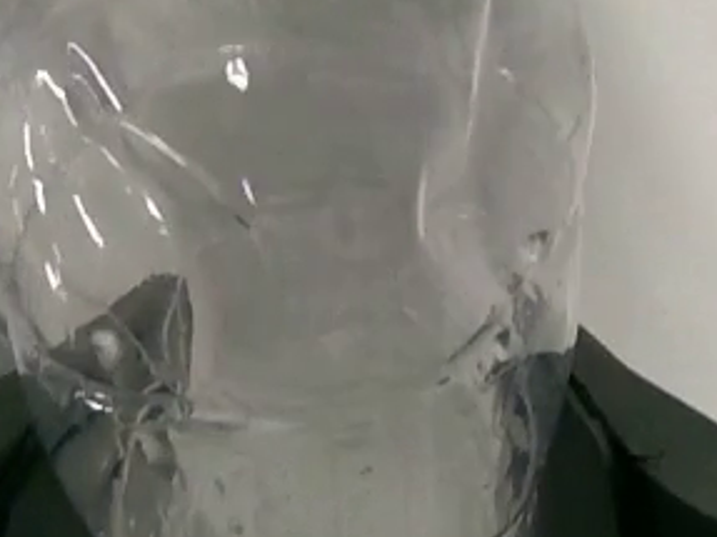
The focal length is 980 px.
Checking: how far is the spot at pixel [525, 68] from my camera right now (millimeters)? Roughly 213 millimeters
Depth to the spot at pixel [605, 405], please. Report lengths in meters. Roughly 0.096 meters
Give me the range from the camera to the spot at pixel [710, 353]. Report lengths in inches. Roughly 10.0 inches
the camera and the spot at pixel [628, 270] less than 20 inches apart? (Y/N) Y
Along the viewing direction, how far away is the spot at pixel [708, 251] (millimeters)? Roughly 237 millimeters
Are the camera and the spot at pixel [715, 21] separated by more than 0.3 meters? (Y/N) N
